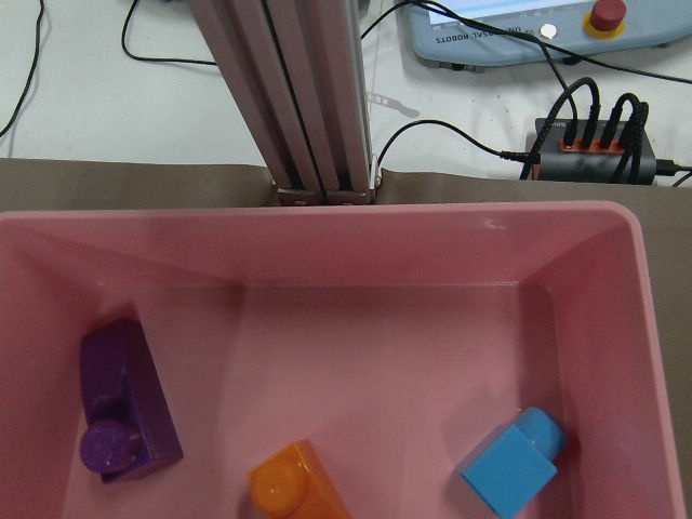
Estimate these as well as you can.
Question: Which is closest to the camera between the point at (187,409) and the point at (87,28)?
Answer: the point at (187,409)

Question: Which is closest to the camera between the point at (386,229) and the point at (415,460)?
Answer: the point at (386,229)

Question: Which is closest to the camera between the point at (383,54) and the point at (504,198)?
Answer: the point at (504,198)

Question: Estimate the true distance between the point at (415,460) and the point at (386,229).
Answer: 14.0cm

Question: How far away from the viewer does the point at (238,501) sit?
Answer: 29.5cm

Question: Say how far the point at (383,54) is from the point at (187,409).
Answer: 40.0cm

